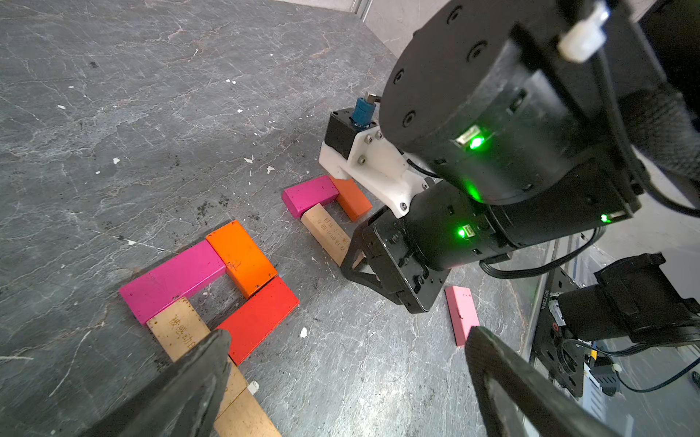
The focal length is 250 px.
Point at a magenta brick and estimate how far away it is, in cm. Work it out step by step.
Pixel: (186, 274)
Opposite edges: (163, 263), (182, 297)
Size in pixels = sqrt((182 - 163)^2 + (297 - 263)^2) = 39 px
Physical size: about 2.7 cm
Distance = focal length * physical size / size in pixels = 250 * 2.7 / 39 = 17.3 cm
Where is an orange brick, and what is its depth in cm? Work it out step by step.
Pixel: (251, 270)
Opposite edges: (219, 228), (262, 286)
Size in pixels = sqrt((262 - 219)^2 + (286 - 228)^2) = 72 px
Physical size: about 5.8 cm
Distance = focal length * physical size / size in pixels = 250 * 5.8 / 72 = 20.1 cm
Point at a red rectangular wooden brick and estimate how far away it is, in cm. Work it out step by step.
Pixel: (253, 321)
Opposite edges: (242, 304), (269, 333)
Size in pixels = sqrt((269 - 242)^2 + (333 - 304)^2) = 40 px
Physical size: about 2.8 cm
Distance = focal length * physical size / size in pixels = 250 * 2.8 / 40 = 17.5 cm
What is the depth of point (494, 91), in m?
0.071
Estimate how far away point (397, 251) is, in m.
0.163
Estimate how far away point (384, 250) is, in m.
0.159
